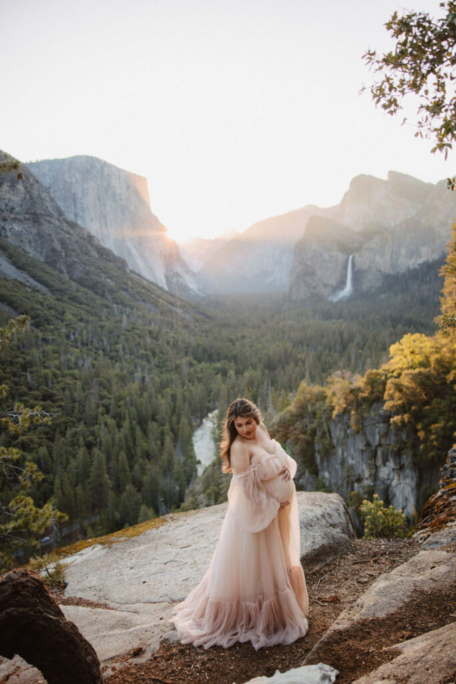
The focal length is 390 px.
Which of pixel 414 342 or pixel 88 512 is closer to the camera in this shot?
pixel 414 342

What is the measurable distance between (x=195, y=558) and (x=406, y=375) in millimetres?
16029

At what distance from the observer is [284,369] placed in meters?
76.5

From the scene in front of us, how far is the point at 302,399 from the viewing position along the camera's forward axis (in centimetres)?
3372

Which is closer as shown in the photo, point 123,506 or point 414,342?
point 414,342

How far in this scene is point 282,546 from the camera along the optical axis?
4.40m

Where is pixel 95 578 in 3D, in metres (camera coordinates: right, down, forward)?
(-2.66, 4.77, 7.78)

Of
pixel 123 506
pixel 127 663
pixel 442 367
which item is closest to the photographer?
pixel 127 663

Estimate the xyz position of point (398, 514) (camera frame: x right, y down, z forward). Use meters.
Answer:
(4.02, 4.08, 9.12)

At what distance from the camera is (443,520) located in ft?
22.6

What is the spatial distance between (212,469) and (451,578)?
37.7 meters

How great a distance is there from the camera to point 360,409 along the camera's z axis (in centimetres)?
2544

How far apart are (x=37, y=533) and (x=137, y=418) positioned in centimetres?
4989

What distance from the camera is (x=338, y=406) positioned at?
89.5 ft

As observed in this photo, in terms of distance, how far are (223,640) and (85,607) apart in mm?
3584

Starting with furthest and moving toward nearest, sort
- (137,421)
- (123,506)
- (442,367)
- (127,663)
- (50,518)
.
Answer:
(137,421) → (123,506) → (442,367) → (50,518) → (127,663)

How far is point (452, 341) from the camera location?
15.1 meters

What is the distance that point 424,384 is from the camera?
19.5m

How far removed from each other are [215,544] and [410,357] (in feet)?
55.8

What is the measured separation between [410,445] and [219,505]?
48.7 feet

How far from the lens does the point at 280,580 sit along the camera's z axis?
4270 millimetres

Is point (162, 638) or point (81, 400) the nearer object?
point (162, 638)

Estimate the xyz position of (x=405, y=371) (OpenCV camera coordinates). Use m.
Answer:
(9.25, 1.51, 20.09)
